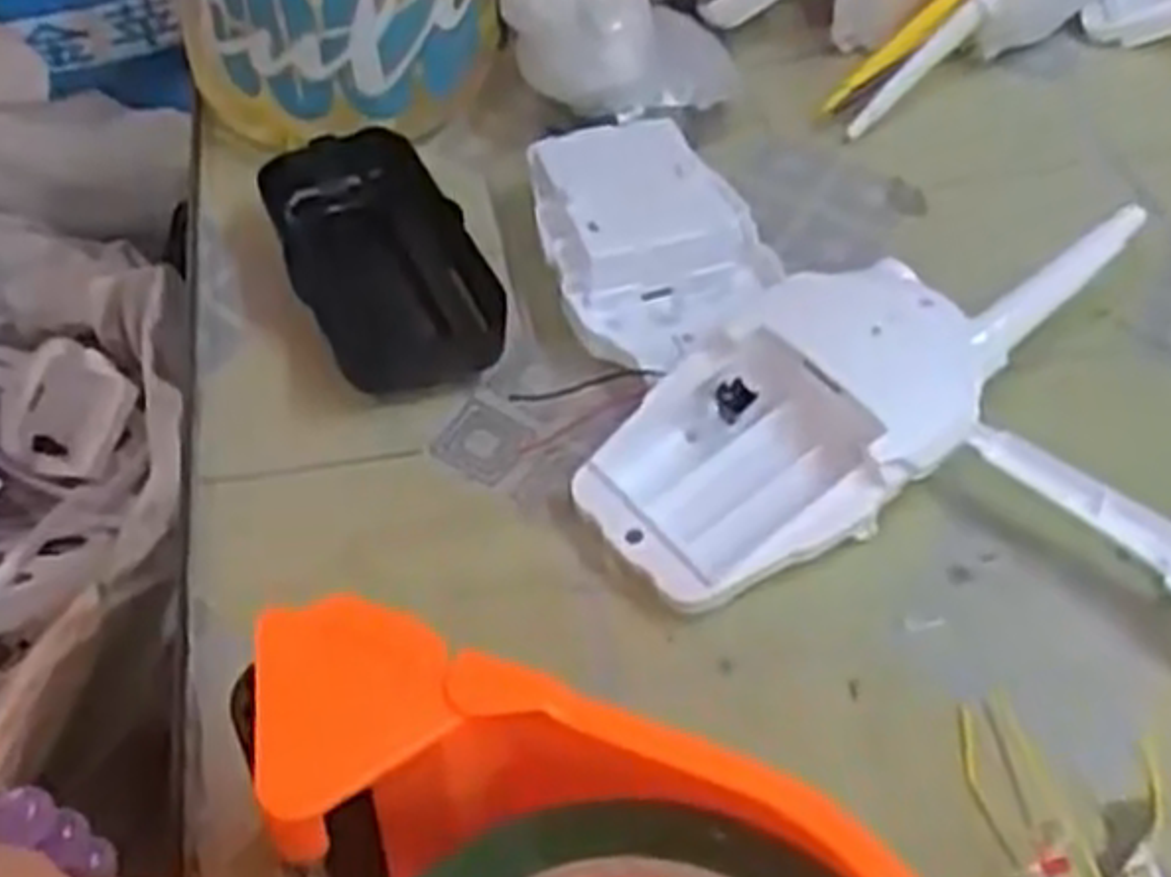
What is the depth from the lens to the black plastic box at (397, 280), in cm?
45.1
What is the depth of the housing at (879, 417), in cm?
37.0
